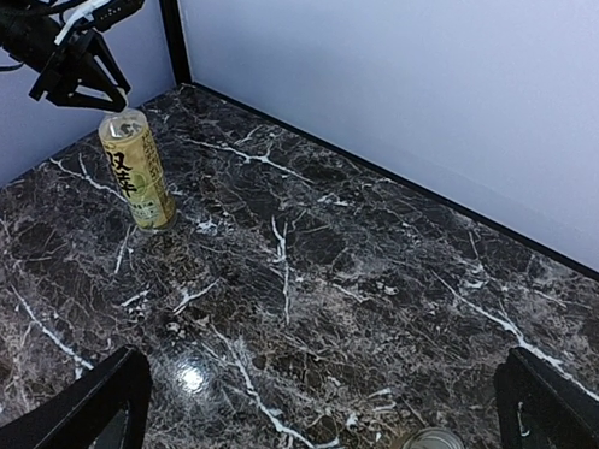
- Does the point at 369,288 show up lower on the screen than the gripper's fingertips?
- No.
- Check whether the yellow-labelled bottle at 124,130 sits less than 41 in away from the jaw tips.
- Yes.
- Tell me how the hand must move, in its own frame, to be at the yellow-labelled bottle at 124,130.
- Left 9.1 in, down 2.5 in and forward 13.8 in.
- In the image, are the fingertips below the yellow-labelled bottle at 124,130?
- Yes.
